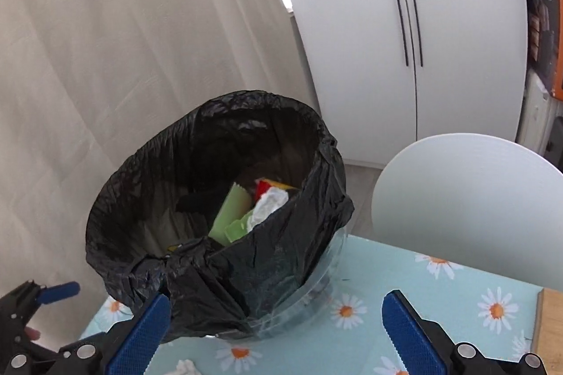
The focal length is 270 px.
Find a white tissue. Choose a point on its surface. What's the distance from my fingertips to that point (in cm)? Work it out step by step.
Where the fingertips would meet: pixel (274, 293), depth ≈ 12.9 cm
White tissue: pixel (274, 197), depth ≈ 28.8 cm
Forward = object depth - fingertip depth = 28.8 - 12.9 = 15.9 cm
Right of the fingertips ≈ 0.1 cm
Down from the fingertips ≈ -5.9 cm
Distance = sqrt(forward^2 + right^2 + down^2) = sqrt(15.9^2 + 0.1^2 + (-5.9)^2) = 17.0 cm
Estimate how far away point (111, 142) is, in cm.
54.3
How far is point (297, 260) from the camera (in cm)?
17.2
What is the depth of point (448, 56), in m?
0.768
